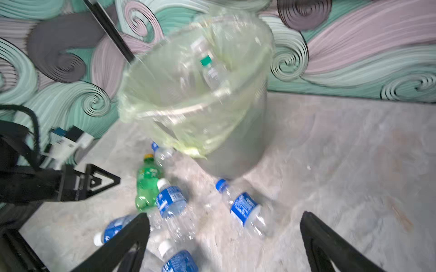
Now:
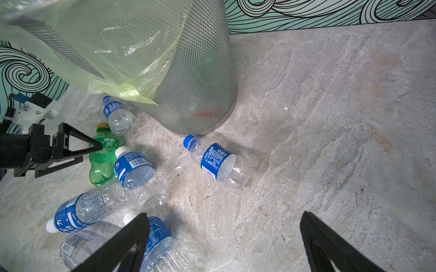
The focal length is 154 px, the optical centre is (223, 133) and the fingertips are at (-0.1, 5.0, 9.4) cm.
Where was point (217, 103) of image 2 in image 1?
[249, 156]
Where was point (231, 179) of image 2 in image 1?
[256, 227]
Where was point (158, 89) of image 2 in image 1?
[212, 150]
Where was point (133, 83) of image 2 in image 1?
[197, 147]
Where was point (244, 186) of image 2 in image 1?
[267, 237]
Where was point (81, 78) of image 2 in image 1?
[160, 136]
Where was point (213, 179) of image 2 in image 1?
[239, 224]
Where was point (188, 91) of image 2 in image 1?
[230, 150]
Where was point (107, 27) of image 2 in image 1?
[197, 121]
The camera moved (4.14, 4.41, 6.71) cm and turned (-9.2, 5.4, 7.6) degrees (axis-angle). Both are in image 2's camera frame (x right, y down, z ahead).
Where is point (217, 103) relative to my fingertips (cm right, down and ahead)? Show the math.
In image 1: (249, 156)
Lens distortion: small, but non-square pixels can throw off triangulation
Depth ≈ 30.9 cm
Right of the camera ≈ -1.2 cm
Down from the camera ≈ -5.7 cm
Offset = (right, down, depth) - fingertips = (-1.2, -5.7, 30.9) - (-0.1, 5.0, 9.4) = (-1.1, -10.7, 21.5) cm
Between the fingers? no
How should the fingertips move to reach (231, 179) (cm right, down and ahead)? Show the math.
In image 1: (256, 227)
Lens distortion: small
With the camera's turn undone = (256, 227) rotated by (9.2, -5.4, -7.6) degrees = (249, 191)
Disparity in x = 249 - 231 = 18 px
Pixels from centre = 249 - 223 = 26 px
Depth = (focal length · move right - pixels from centre · move ahead) / disparity = (154 · 4.14 - 26 · 6.71) / 18 = (637.56 - 174.46) / 18 = 463.1 / 18 = 25.7 cm
Right of the camera ≈ 1.3 cm
Down from the camera ≈ 7.2 cm
Offset = (right, down, depth) - fingertips = (1.3, 7.2, 25.7) - (-0.1, 5.0, 9.4) = (1.4, 2.2, 16.3) cm
Between the fingers? no
